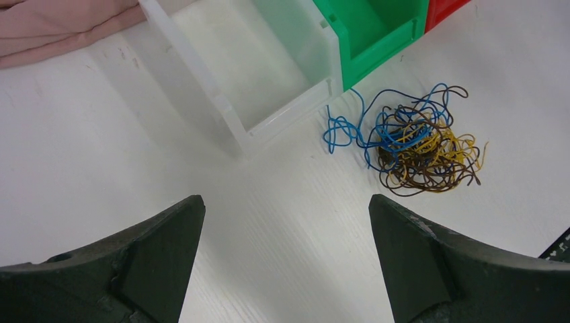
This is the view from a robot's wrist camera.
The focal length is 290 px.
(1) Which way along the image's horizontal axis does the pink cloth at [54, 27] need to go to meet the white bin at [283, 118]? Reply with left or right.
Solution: Right.
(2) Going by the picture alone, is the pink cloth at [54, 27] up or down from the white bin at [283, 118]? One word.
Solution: Up.
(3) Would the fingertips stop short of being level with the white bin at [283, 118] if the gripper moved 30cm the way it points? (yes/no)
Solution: No.
